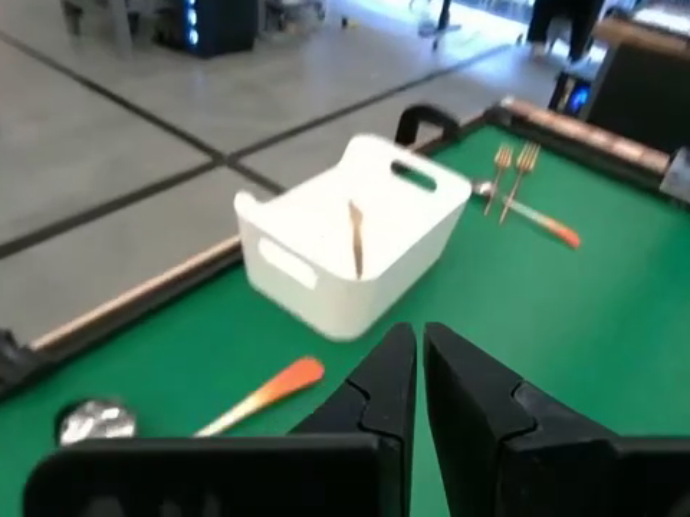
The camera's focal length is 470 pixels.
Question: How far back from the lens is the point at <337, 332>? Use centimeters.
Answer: 38.0 centimeters

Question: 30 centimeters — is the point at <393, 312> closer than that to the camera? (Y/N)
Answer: N

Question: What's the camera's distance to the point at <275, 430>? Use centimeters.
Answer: 32.1 centimeters

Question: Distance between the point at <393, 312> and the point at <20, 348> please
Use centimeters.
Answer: 27.8 centimeters

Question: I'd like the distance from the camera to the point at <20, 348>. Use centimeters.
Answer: 32.4 centimeters

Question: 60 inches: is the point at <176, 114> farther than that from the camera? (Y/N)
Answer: Y

